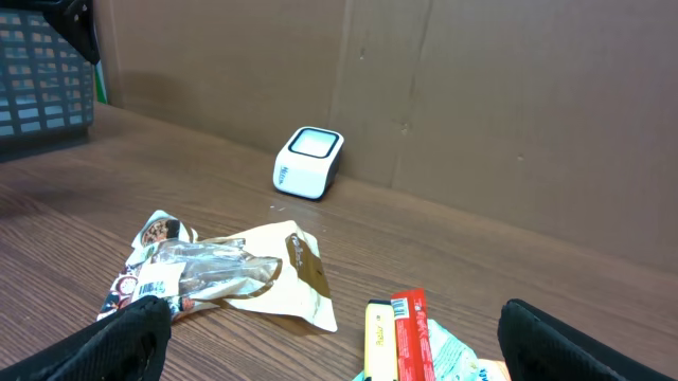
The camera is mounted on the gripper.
1. Of the spot at pixel (630, 215) and the spot at pixel (338, 268), is the latter farther from the camera? True or false?
false
2. camera to the spot at pixel (191, 173) distance pls
In cm, please. Number only.
60.2
3. i need the depth for the spot at pixel (167, 222)
In cm, please. Number only.
37.8
4. From where this photo was taken, how far away is the spot at pixel (480, 261), in cm? Number only.
46.7
5. What's the length of the vector from the spot at pixel (191, 173) to the spot at pixel (167, 222), in cm? Number only.
24.3
6. Identify whichever of the spot at pixel (84, 352) and the spot at pixel (42, 203) lies farther from the camera.
spot at pixel (42, 203)
